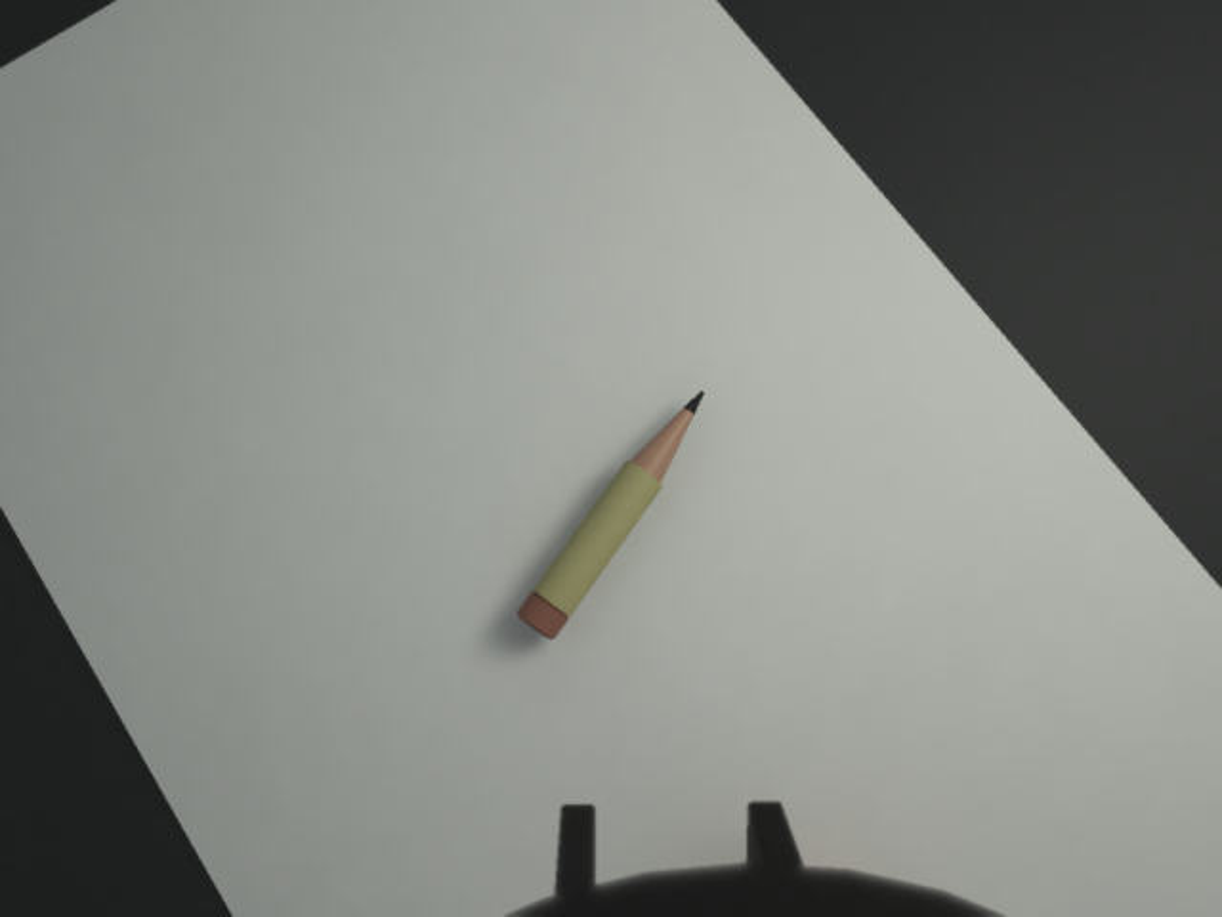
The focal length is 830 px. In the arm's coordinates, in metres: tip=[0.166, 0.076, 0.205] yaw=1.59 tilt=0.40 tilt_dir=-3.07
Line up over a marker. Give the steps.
Marker: pixel (604, 530)
Going straight down, the gripper lands at: (642, 720)
Gap right in the image ≈ -0.012 m
Gap up in the image ≈ 0.063 m
Image right, in the arm's axes = (cos(yaw), sin(yaw)) = (cos(1.59), sin(1.59)) = (-0.019, 1.000)
Image up, in the arm's axes = (-sin(yaw), cos(yaw)) = (-1.000, -0.019)
Move = gap right * image right + gap up * image up = -0.012 * (-0.019, 1.000) + 0.063 * (-1.000, -0.019) = (-0.063, -0.013) m
Target = tip + move = (0.166, 0.076) + (-0.063, -0.013) = (0.103, 0.063) m
Length of the move = sqrt((-0.063)^2 + (-0.013)^2) = 0.064 m
Already lined up (within 0.02 m)? 0.064 >= 0.02, so no
